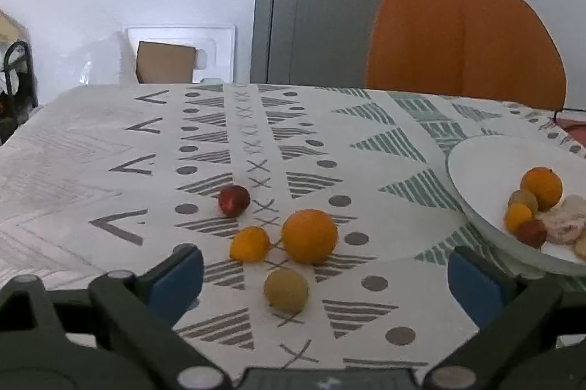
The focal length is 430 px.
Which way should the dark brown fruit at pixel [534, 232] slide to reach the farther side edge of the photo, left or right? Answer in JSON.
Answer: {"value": "left"}
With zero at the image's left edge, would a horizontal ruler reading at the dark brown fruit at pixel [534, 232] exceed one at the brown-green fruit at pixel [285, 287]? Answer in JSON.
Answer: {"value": "yes"}
